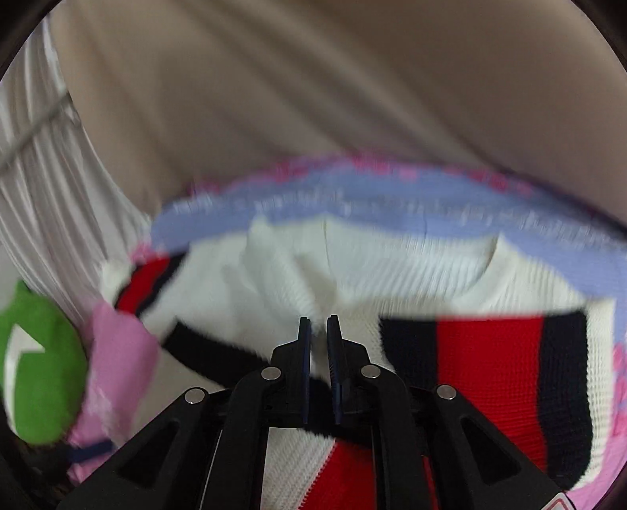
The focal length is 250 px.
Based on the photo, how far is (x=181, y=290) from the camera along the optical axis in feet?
1.035

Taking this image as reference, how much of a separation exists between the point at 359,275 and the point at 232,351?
15.7cm

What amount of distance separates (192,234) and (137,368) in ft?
0.855

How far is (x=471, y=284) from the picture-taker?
0.202 metres

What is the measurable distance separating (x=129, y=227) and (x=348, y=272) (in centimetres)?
54.8

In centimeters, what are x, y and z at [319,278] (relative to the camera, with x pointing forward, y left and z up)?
(25.8, -0.6, -2.5)

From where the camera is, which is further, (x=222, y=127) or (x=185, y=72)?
(x=222, y=127)

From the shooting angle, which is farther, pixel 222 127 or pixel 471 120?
pixel 222 127

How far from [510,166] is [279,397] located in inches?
14.28

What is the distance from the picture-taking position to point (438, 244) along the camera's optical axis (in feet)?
0.808

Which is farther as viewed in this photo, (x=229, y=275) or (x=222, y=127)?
(x=222, y=127)

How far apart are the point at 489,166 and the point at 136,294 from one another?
61.1 cm

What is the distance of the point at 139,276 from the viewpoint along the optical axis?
0.394m

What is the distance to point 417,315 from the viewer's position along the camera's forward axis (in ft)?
0.673

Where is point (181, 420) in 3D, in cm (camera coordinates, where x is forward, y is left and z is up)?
(4.9, 3.7, -4.6)

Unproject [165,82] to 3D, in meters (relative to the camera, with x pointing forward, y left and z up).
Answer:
(0.281, 0.254, 0.299)

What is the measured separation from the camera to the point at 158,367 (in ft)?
0.809

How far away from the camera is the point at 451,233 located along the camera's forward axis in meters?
0.250

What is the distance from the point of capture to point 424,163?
1.044 feet

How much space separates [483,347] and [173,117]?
57.7 centimetres

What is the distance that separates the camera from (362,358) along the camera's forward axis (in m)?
0.086

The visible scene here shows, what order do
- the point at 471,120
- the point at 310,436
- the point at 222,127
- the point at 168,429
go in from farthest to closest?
1. the point at 222,127
2. the point at 471,120
3. the point at 310,436
4. the point at 168,429

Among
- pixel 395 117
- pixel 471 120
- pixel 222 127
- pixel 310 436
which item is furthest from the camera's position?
pixel 222 127
